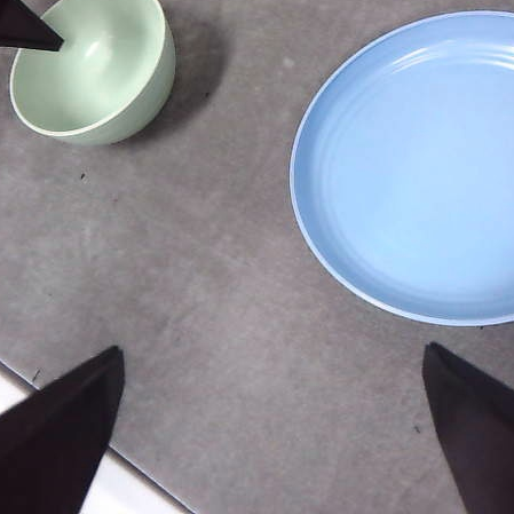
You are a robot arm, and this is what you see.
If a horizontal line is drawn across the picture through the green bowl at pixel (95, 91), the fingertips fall below it.
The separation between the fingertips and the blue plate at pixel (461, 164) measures 9.7 inches.
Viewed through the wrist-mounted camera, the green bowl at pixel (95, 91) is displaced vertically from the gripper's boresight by 1.2 inches up.
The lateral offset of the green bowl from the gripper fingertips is 5.8 inches to the left.
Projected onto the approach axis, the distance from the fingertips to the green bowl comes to 13.4 inches.
